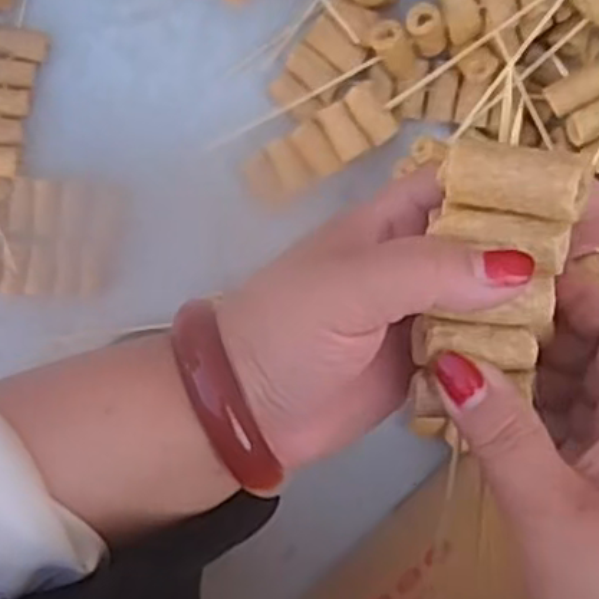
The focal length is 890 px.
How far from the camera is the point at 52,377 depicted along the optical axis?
290 mm

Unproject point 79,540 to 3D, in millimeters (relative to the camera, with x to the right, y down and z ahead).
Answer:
(-67, 73, 265)

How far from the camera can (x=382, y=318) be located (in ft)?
0.90

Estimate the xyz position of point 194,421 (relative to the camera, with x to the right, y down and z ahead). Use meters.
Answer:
(-0.034, 0.039, 0.285)

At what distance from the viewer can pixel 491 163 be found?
0.888 ft

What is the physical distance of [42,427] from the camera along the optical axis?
27.3 cm

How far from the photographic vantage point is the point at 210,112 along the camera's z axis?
586 mm

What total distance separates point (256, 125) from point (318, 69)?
54 millimetres

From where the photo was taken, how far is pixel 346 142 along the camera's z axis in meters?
0.56

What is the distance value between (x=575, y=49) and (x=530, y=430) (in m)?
0.35

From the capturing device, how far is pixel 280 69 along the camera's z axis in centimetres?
57.6

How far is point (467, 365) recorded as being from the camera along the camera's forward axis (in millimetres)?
291

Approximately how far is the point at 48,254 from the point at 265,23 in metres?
0.21

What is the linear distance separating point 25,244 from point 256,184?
0.16 m

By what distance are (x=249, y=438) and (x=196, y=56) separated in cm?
35.7

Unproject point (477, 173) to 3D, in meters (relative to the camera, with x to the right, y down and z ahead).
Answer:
(0.050, -0.037, 0.271)

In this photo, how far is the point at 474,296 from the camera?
27.0cm
